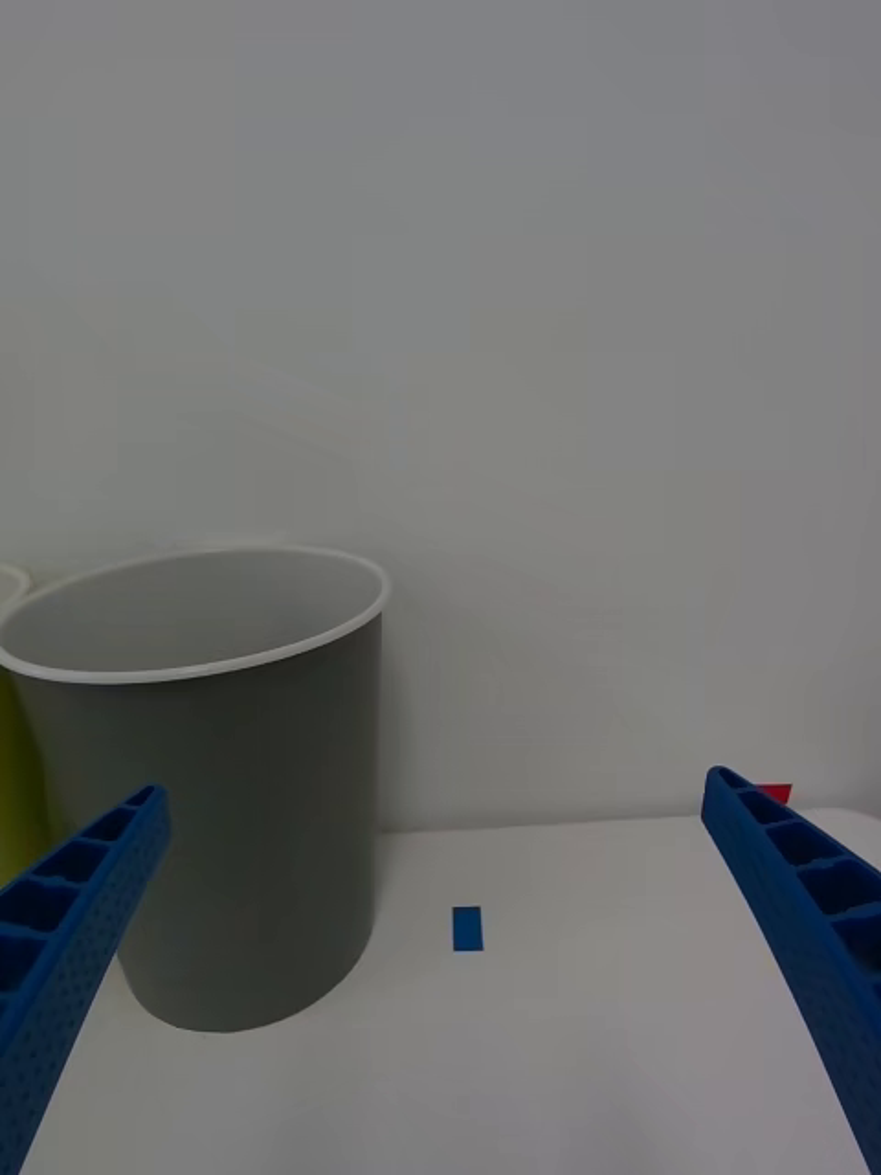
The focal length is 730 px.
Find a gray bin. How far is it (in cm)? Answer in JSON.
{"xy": [223, 790], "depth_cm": 33.0}
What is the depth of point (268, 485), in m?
0.47
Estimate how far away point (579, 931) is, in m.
0.46
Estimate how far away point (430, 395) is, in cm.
45.5
